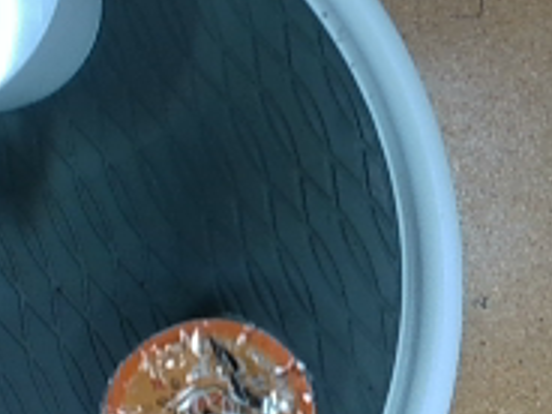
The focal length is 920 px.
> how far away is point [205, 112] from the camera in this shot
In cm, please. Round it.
27 centimetres
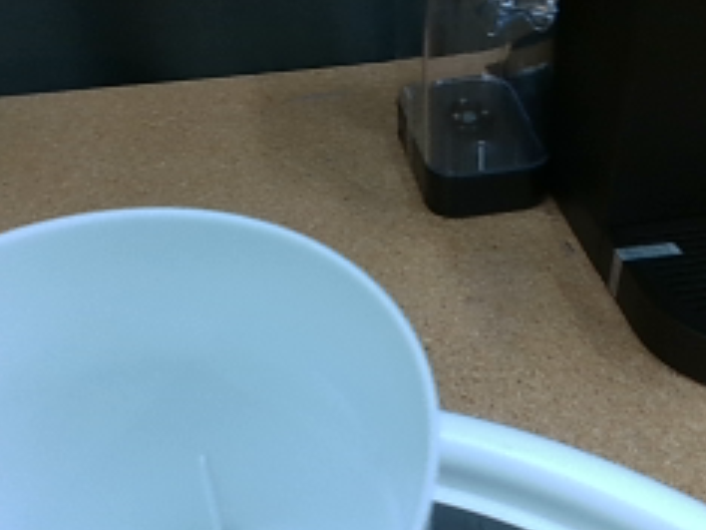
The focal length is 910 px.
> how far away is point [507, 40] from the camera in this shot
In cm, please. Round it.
49 centimetres
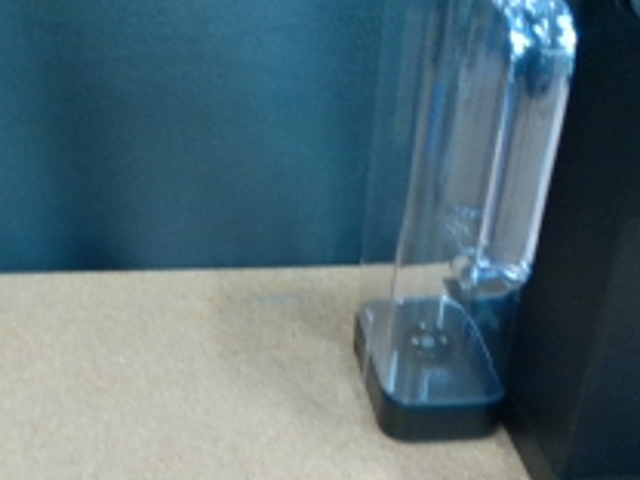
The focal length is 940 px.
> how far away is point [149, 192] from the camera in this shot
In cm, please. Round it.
71 centimetres
